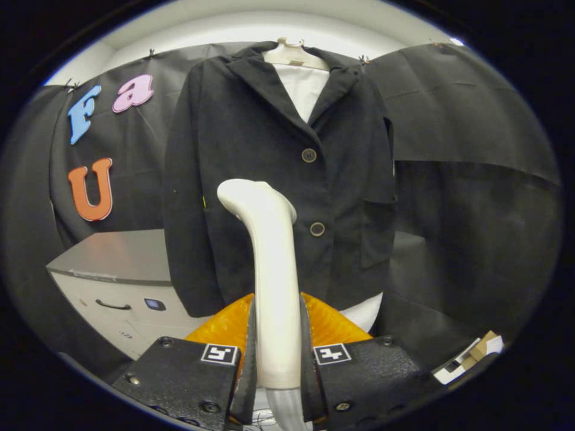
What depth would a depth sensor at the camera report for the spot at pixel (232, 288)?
I'd say 0.269 m.
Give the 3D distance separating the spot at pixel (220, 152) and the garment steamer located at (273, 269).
Best guess: 0.204 m.
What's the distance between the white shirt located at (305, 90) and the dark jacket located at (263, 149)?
~0.167 m
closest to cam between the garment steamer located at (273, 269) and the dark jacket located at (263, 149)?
The garment steamer is closer.
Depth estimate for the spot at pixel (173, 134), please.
The spot at pixel (173, 134) sits about 0.234 m away.
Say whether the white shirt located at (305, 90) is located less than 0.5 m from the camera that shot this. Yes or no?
yes
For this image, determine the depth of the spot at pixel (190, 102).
Roughly 0.234 m.
